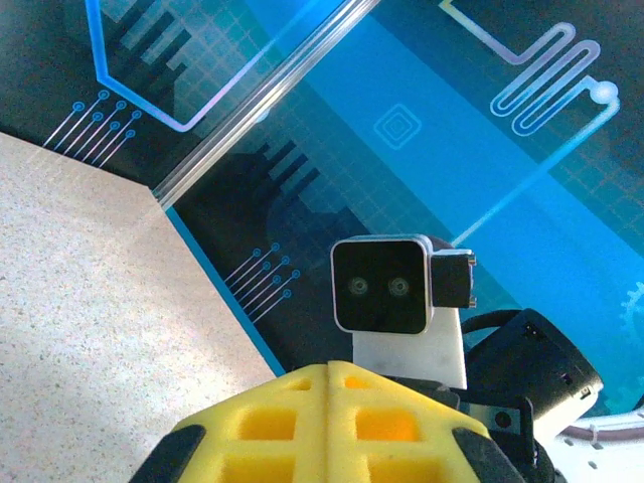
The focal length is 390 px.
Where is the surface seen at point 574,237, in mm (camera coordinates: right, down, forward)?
(427, -5, 658)

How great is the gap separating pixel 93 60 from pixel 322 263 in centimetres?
51.1

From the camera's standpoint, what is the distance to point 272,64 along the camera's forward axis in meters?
0.82

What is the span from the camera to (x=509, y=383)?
21.1cm

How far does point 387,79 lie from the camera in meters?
0.79

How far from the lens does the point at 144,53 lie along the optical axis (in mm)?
633

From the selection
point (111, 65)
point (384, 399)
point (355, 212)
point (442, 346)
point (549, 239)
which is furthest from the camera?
point (355, 212)

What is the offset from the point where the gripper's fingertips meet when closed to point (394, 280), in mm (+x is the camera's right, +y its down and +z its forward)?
(30, -17, 76)

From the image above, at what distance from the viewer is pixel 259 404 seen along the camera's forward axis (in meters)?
0.07

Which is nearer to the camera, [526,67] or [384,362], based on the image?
[384,362]

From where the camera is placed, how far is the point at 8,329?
14.10 inches

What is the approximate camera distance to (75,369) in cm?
38.5

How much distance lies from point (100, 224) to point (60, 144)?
0.591 feet

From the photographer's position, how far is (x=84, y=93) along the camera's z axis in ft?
2.02

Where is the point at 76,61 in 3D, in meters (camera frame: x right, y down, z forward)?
(-0.364, -0.267, 0.576)

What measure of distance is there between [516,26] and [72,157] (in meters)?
0.84

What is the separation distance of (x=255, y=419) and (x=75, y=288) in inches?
19.04

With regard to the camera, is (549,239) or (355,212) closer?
(549,239)

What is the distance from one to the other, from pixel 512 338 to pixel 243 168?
2.415 feet

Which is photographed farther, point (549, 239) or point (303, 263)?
point (303, 263)

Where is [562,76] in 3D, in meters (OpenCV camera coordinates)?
(0.425, -0.289, 0.683)

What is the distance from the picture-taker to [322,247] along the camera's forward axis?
0.79 meters

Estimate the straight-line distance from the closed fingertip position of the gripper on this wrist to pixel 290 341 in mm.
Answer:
710

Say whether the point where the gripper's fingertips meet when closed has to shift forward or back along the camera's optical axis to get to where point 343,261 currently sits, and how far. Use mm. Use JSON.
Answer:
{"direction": "forward", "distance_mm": 84}

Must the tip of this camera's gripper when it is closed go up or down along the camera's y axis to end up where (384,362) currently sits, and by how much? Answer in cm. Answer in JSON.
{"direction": "down", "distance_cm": 2.2}

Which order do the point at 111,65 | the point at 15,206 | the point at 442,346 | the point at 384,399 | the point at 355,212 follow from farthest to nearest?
the point at 355,212 → the point at 111,65 → the point at 15,206 → the point at 442,346 → the point at 384,399

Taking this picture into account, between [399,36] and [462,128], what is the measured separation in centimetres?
23.4
